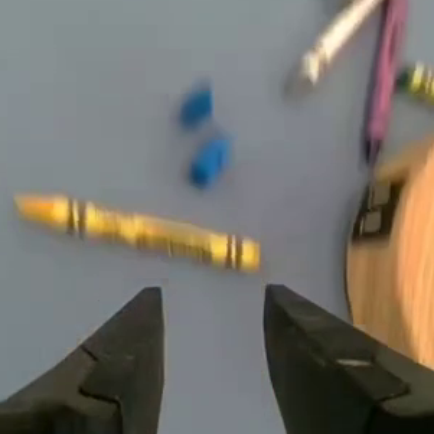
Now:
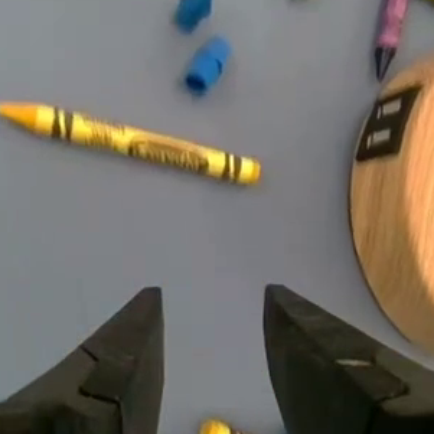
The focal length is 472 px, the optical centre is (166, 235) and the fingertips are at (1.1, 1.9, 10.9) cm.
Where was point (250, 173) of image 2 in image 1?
[250, 260]
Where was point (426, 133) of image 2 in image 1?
[415, 215]
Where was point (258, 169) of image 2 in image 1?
[258, 256]
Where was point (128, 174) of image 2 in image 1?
[136, 264]
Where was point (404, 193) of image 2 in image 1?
[397, 270]
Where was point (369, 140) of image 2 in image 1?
[362, 224]
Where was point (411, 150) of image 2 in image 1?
[402, 231]
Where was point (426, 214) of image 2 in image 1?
[418, 291]
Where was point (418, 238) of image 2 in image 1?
[412, 314]
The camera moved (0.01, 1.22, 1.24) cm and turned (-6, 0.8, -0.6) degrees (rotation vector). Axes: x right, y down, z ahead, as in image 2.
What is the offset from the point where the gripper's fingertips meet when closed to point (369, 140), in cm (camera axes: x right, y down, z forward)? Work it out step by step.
In image 1: (362, 224)
Lens distortion: small
With the camera's turn undone = (362, 224) rotated by (6, -0.8, 0.6) degrees = (356, 176)
Parallax in y = 176 - 140 = 36 px
Pixels from centre = 176 - 235 = -59 px
Depth = (focal length * move down - pixels from centre * move ahead) / parallax = (472 * 1.22 - (-59) * 1.24) / 36 = (575.84 - (-73.16)) / 36 = 649 / 36 = 18.0 cm
Right of the camera = (x - centre x) * depth / focal length = (369 - 166) * 18.0 / 472 = 7.7 cm
Down from the camera = (y - centre y) * depth / focal length = (140 - 235) * 18.0 / 472 = -3.6 cm
Offset = (right, down, depth) - fingertips = (7.7, -3.6, 18.0) - (1.1, 1.9, 10.9) = (6.6, -5.5, 7.1) cm
If I closed now, would that point be between the fingertips? no
